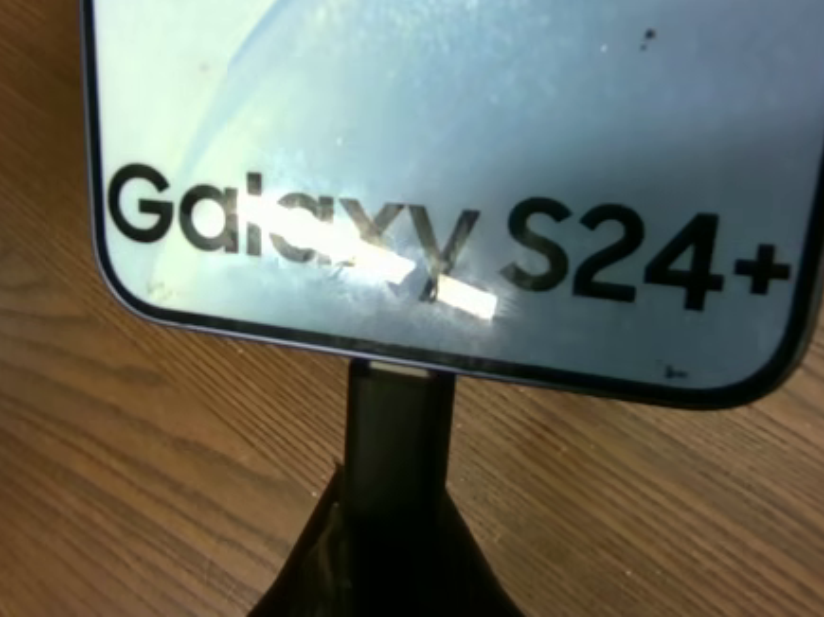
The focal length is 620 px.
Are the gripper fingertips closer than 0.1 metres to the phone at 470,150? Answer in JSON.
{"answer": true}
